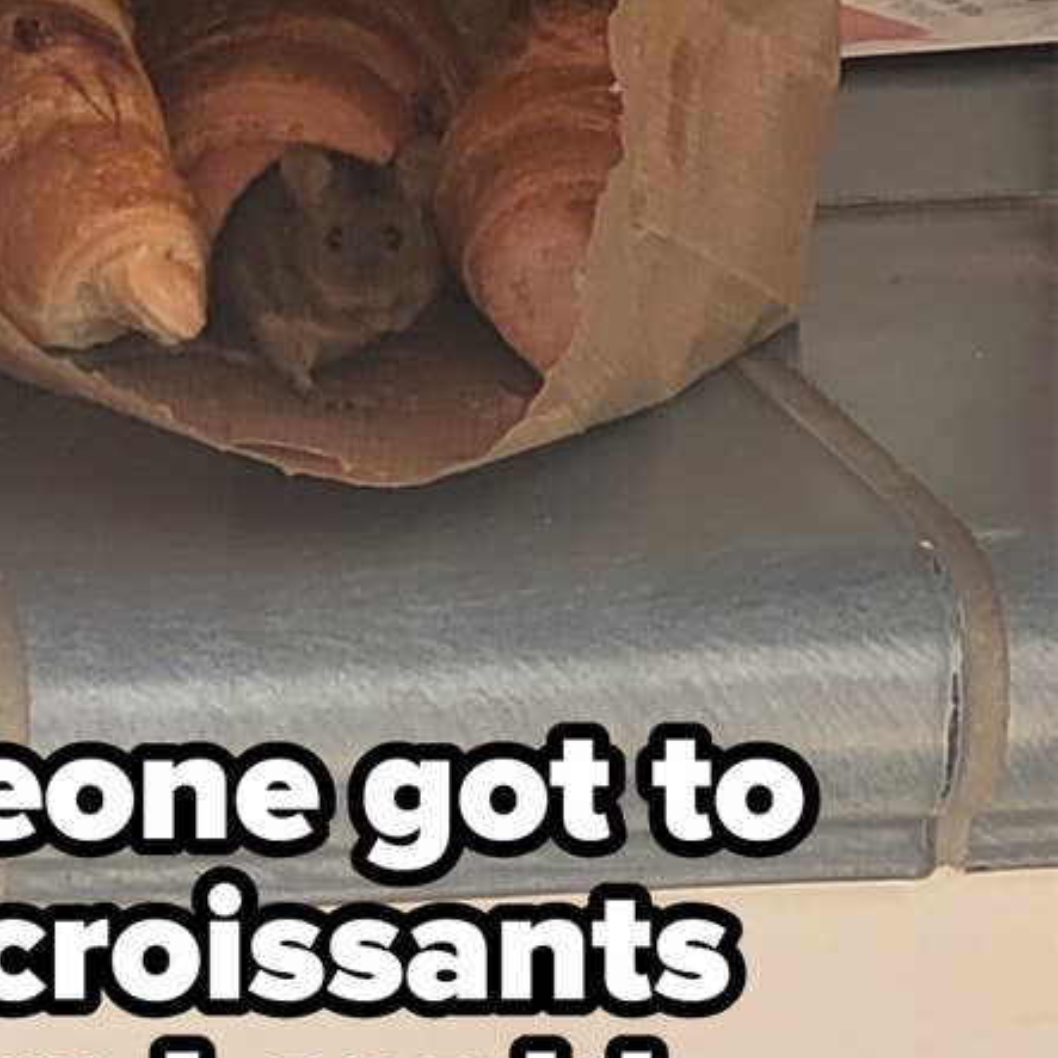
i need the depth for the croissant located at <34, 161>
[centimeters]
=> 114.3 cm.
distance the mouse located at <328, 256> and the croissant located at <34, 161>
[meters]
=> 0.076 m.
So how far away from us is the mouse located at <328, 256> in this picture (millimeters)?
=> 1188 mm.
